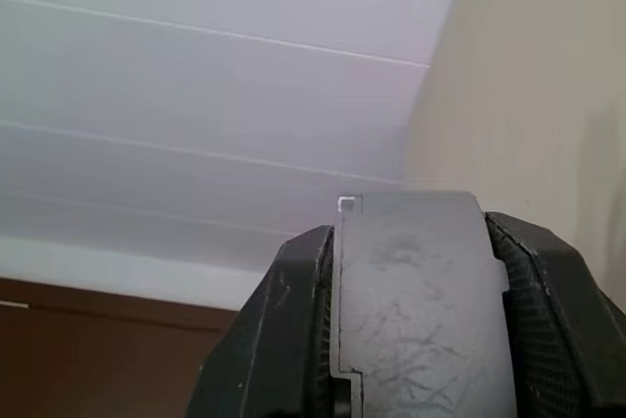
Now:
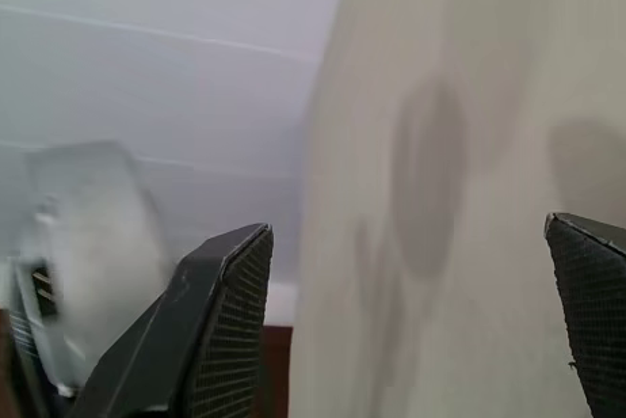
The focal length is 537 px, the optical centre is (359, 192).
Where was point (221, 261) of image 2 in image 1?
on the gripper
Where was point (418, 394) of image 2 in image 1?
hidden
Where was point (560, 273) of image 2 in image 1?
on the gripper
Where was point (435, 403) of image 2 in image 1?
hidden
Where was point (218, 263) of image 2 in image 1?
on the gripper
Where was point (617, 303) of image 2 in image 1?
on the gripper
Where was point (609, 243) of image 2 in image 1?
on the gripper
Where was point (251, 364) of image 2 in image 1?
on the gripper
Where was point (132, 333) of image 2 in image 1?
on the gripper
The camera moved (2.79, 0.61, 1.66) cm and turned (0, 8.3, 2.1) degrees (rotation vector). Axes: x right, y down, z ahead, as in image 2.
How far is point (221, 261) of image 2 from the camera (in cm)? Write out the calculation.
Match in image 1: it moves with the camera, so can't triangulate
Estimated depth ≈ 7.9 cm
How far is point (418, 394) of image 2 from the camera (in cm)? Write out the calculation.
Match in image 1: hidden, so can't triangulate
Estimated depth ≈ 25.1 cm
